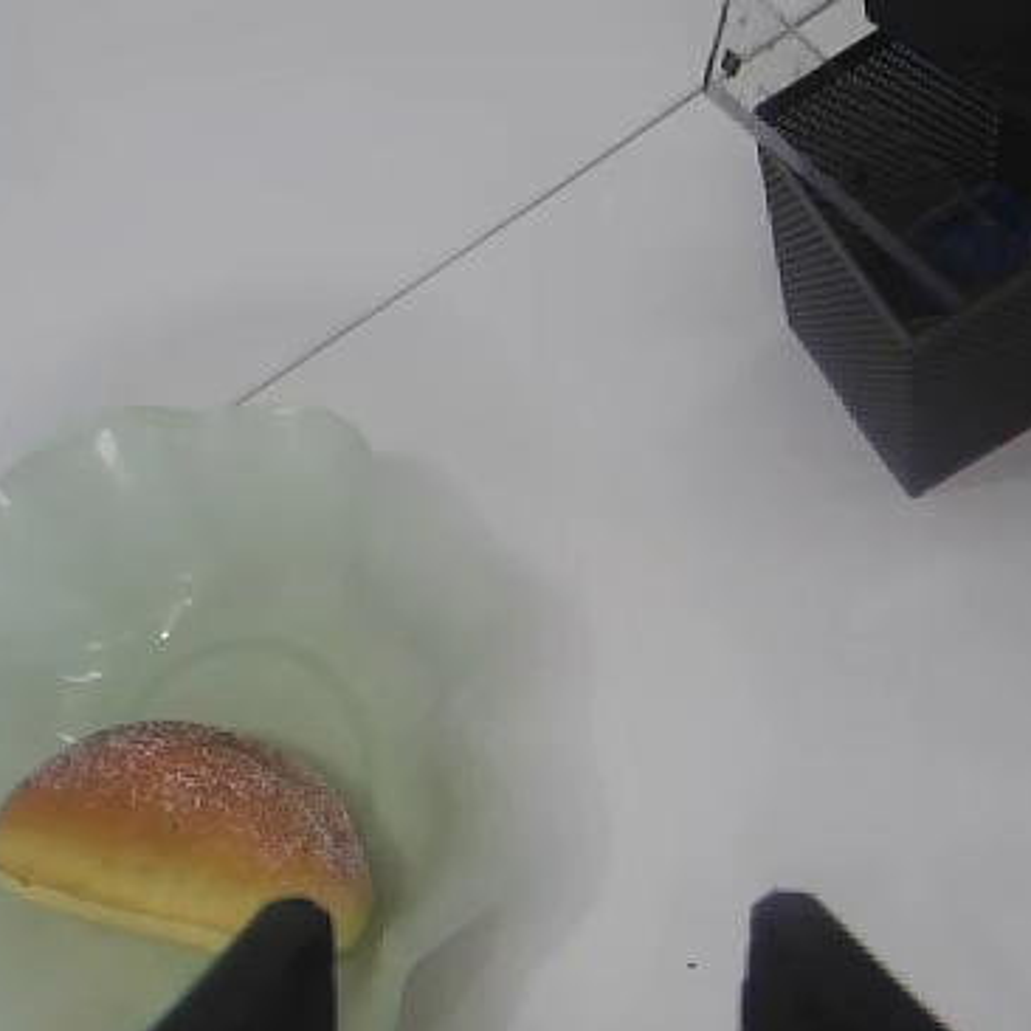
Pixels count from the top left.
Q1. Sorting detections by x ascending, would the plate at [235, 570] come after or before an object sitting exactly at the image centre?
A1. Before.

Q2. Suppose the plate at [235, 570] gets nudged to the left in the picture; would it end up more centred?
A2. No.

